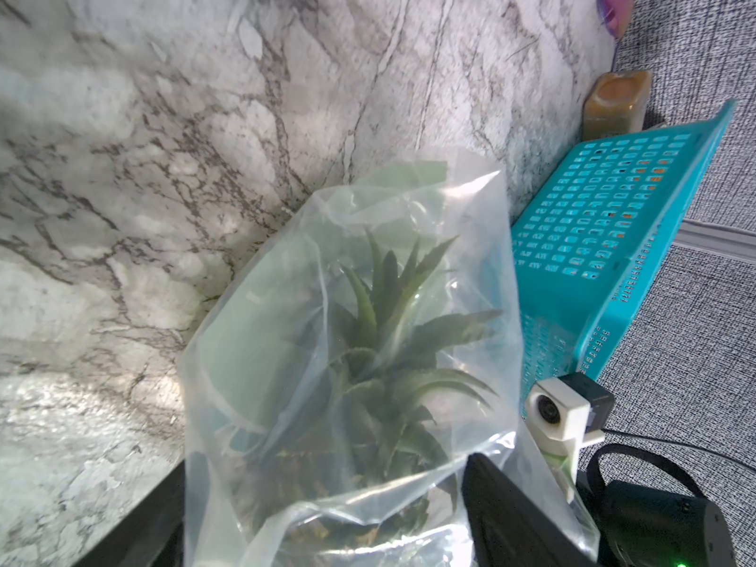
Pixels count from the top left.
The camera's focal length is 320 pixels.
- From the wrist camera, does the teal basket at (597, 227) show up left or right of the gripper?
= right
- Please estimate how far the teal basket lies ahead of the gripper tips along its pointing axis. In cm, please. A rough figure will do. Leave out the unit.
= 19
- Wrist camera view: which way, up or down, to aim the gripper at the teal basket?
= up
